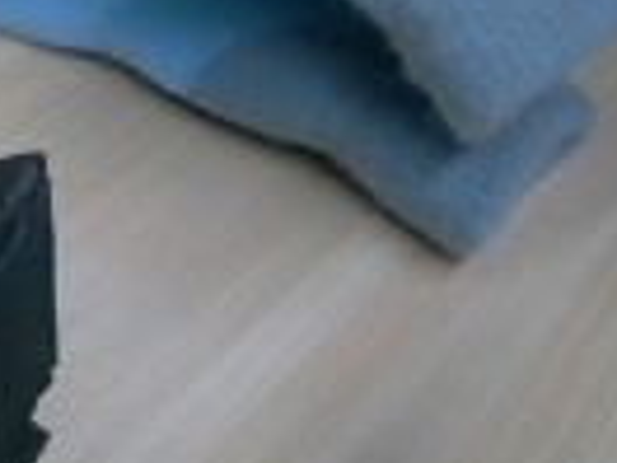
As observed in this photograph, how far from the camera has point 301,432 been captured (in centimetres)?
17.0

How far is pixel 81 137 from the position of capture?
200 mm

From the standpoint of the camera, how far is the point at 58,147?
0.646ft

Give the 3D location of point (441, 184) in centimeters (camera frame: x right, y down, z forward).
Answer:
(2.5, -0.9, 18.9)

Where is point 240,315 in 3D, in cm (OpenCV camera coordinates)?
(-1.2, 1.5, 18.2)

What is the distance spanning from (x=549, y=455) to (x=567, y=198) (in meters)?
0.062

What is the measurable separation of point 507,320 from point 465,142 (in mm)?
34

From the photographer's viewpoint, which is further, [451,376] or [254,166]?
[254,166]

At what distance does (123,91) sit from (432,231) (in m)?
0.071

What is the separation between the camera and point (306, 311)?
0.609ft

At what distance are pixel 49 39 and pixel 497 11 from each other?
0.094 meters

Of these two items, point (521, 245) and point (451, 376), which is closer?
point (451, 376)

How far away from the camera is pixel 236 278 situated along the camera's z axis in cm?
18.7

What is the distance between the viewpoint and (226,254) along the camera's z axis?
0.622ft

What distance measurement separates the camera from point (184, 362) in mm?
174

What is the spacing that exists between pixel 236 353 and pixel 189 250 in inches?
0.90

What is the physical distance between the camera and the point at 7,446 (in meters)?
0.087

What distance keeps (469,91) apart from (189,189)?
0.188 feet

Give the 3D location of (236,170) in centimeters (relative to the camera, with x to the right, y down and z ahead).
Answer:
(-1.5, -1.2, 20.3)

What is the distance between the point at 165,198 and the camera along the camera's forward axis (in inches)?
7.68
